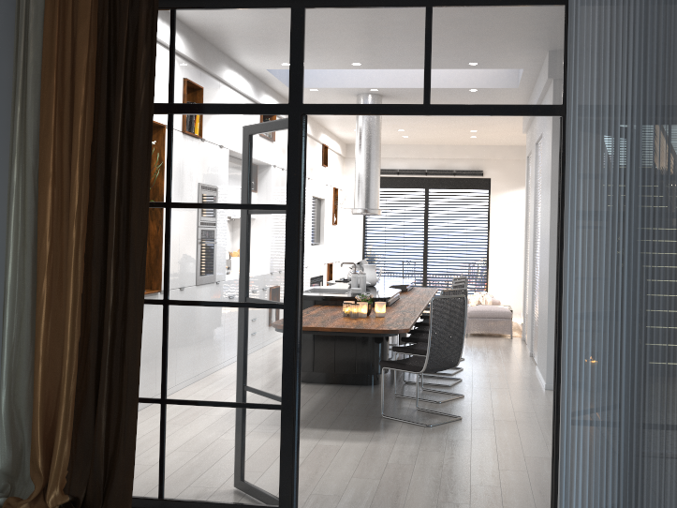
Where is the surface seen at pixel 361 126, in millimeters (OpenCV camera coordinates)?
(309, -1681, 10874)

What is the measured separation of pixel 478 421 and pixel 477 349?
175 inches

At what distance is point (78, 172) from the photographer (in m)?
4.15

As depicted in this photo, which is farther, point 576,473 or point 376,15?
point 376,15

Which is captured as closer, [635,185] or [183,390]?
[635,185]

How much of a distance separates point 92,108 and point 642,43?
268 centimetres

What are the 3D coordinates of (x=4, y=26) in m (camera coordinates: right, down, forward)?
(-1.72, -1.17, 4.32)

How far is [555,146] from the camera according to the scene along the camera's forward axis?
814 centimetres

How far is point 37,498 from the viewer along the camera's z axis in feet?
13.7

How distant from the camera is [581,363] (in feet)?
12.6

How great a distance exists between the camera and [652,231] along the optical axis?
12.3 feet

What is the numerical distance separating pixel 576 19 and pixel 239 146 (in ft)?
5.90

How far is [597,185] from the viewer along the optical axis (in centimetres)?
382

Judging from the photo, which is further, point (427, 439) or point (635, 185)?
point (427, 439)

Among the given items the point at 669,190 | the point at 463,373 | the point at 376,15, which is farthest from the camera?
the point at 463,373

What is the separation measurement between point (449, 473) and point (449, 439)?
90cm

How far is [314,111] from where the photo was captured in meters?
4.28

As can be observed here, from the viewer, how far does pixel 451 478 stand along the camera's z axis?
511 cm

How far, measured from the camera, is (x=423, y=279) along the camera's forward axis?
1686 centimetres

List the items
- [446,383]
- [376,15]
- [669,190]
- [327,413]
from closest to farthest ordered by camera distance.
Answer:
[669,190]
[376,15]
[327,413]
[446,383]

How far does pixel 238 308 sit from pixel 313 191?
31.5 feet

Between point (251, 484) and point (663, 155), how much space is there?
103 inches

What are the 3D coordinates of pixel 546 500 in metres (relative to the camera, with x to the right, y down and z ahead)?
(1.18, 1.40, 4.70)
